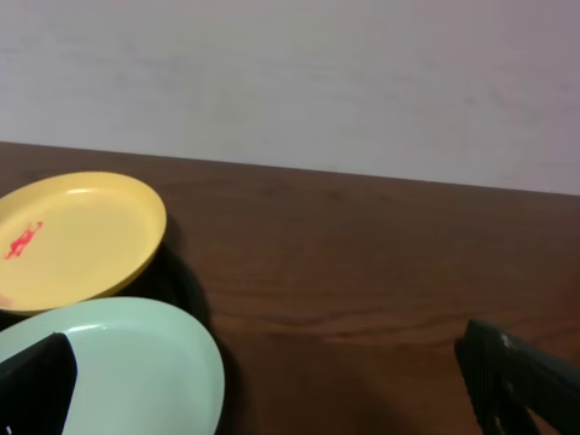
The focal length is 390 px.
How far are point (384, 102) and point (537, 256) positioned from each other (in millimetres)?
277

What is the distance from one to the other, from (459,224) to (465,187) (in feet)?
0.432

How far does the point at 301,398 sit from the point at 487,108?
50.3 cm

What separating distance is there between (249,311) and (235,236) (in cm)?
11.7

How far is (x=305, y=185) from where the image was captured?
569 millimetres

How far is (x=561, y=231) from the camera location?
54.0 centimetres

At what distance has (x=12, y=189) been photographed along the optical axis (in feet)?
1.522

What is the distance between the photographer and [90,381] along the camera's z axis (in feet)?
0.799

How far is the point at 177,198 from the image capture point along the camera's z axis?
0.493 metres

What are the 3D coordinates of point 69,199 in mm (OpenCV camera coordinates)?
(-233, -19, 395)

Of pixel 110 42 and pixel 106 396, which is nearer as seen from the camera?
pixel 106 396

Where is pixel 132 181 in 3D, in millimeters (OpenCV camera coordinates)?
(-168, -38, 404)

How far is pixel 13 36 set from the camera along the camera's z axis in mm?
511

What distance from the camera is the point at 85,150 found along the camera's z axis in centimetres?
58.8

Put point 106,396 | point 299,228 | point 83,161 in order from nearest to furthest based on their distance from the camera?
point 106,396 → point 299,228 → point 83,161

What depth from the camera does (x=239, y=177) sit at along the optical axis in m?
0.569

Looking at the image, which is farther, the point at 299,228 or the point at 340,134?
the point at 340,134

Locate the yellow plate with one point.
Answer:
(61, 239)
